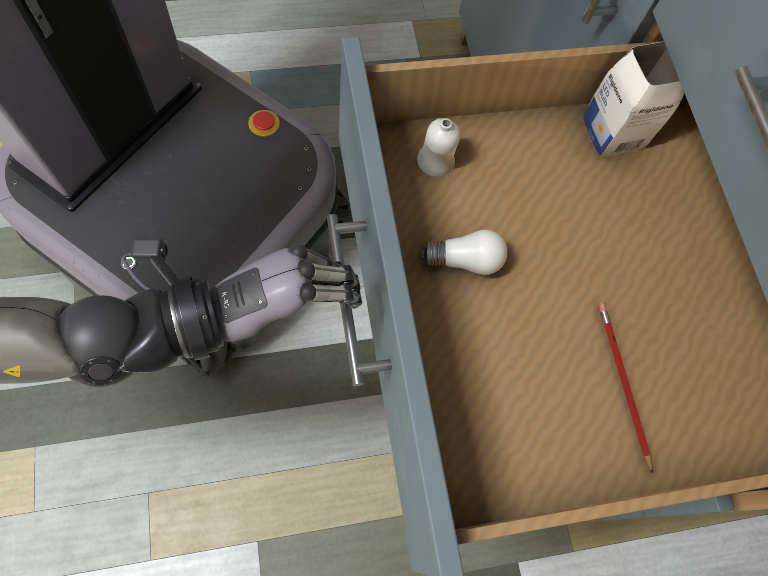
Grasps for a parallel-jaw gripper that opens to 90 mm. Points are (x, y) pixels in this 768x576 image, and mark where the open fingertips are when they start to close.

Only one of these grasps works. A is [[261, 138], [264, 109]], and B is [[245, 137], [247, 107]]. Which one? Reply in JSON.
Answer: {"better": "A", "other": "misses"}

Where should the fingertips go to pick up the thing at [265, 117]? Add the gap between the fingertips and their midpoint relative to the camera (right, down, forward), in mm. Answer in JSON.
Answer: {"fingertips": [[246, 125], [282, 121]], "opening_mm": 55, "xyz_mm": [-184, -254, 1008]}

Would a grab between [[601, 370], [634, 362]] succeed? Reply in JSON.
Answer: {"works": true}

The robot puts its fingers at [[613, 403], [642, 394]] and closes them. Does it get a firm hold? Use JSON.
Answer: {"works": true}

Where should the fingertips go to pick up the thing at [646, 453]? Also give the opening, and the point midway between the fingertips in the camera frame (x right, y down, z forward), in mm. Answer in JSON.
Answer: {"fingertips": [[602, 391], [646, 385]], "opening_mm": 47, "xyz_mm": [243, 101, 658]}

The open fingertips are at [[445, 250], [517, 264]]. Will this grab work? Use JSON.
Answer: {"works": false, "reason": "slips"}

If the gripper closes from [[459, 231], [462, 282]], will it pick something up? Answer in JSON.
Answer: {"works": true}

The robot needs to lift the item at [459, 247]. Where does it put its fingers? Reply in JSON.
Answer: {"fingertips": [[461, 281], [463, 229]]}

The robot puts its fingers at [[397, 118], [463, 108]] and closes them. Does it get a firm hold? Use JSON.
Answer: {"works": false, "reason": "misses"}

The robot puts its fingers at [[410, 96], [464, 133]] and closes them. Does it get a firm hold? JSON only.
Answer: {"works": false, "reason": "slips"}

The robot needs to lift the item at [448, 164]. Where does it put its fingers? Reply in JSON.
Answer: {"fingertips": [[415, 135], [465, 149]]}

